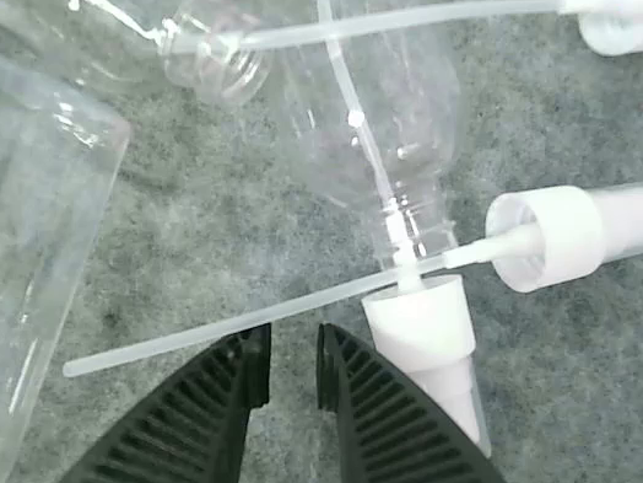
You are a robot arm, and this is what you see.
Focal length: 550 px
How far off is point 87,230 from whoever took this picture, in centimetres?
I'd say 14.8 centimetres.
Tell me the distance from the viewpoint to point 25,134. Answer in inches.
Looks like 6.0 inches.
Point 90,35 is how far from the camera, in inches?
That's 6.2 inches.
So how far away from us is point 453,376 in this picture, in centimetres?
12.8 centimetres, roughly.
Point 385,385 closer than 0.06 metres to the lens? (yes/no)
No
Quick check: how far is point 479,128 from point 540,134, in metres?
It comes to 0.018 metres.
